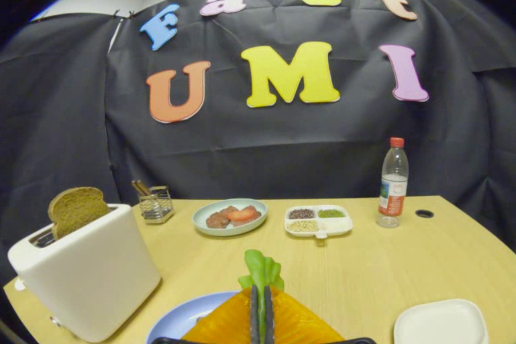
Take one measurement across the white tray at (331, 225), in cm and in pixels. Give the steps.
Real size ≈ 16.5 cm
Opposite edges: (284, 223), (351, 220)
Apparent size = √((351 − 284)² + (223 − 220)²) = 67 px
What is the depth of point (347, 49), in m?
0.633
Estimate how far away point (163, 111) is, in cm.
81.9
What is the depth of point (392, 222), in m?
0.464
